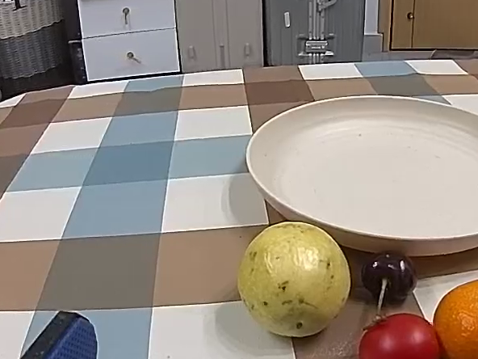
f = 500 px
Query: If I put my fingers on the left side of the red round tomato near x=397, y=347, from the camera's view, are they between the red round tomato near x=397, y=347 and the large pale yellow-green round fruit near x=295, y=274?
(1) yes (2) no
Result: 1
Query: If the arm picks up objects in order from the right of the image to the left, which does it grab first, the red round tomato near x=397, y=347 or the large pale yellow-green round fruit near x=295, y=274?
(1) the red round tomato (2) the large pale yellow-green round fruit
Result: 1
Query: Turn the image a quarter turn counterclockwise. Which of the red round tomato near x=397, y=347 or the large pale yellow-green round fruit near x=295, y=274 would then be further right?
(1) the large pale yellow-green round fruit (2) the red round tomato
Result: 2
